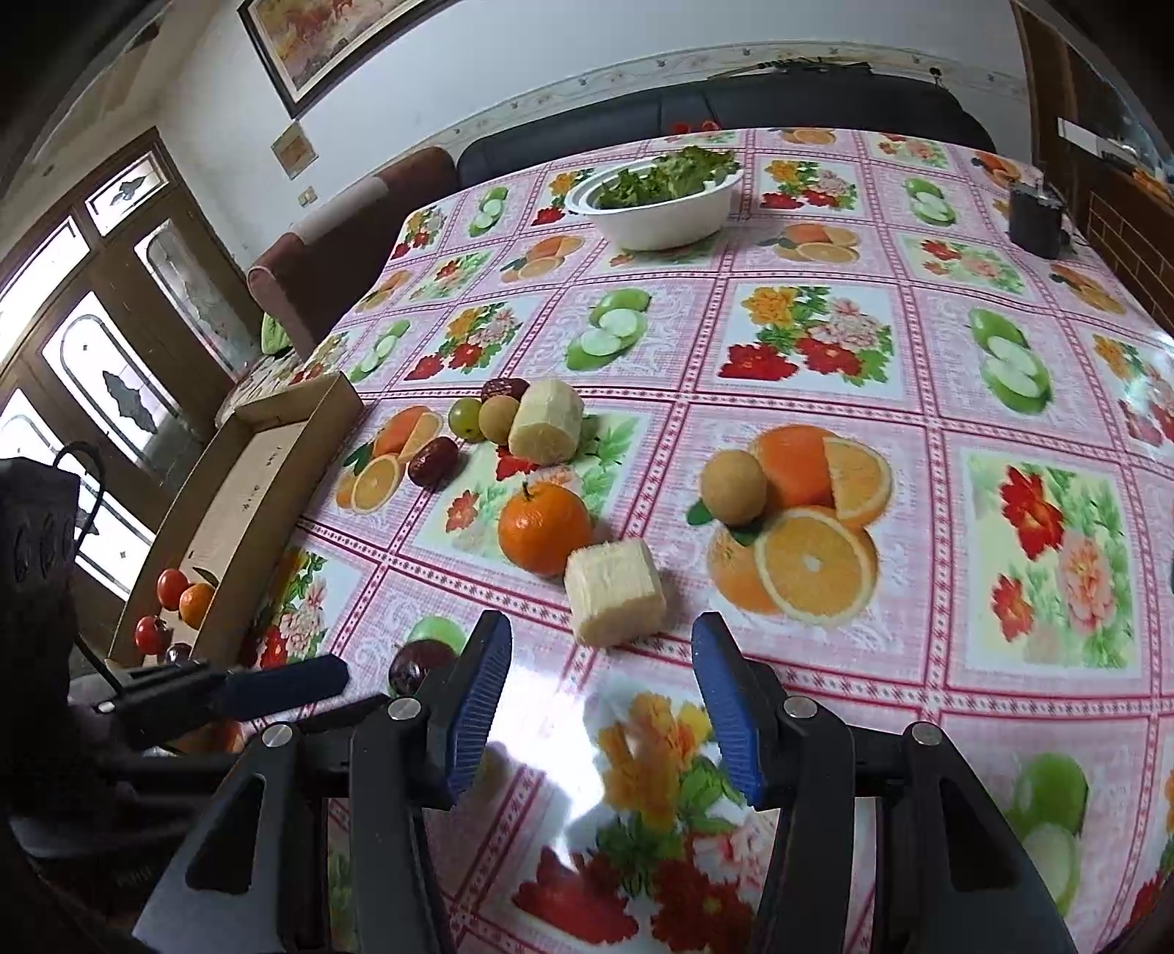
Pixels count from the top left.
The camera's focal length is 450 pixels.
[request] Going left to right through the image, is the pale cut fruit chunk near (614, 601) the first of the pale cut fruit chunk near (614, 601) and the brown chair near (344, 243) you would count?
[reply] no
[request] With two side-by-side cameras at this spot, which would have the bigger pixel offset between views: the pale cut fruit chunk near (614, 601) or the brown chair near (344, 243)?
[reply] the pale cut fruit chunk
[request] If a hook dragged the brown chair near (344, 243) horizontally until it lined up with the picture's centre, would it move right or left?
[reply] right
